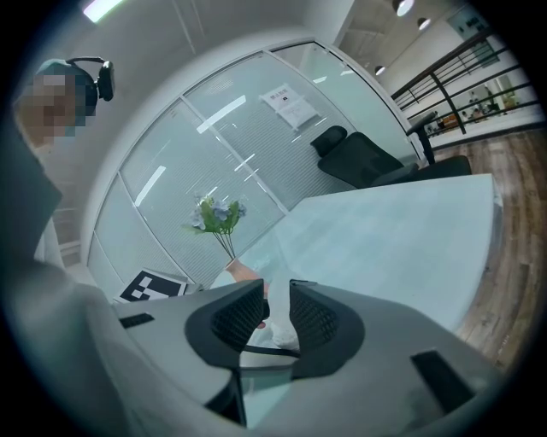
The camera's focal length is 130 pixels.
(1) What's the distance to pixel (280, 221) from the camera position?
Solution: roughly 102.1 cm
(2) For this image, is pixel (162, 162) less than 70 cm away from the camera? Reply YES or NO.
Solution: NO
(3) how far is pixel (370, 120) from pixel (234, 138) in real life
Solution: roughly 153.7 cm
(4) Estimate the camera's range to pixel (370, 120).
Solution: roughly 108.4 cm
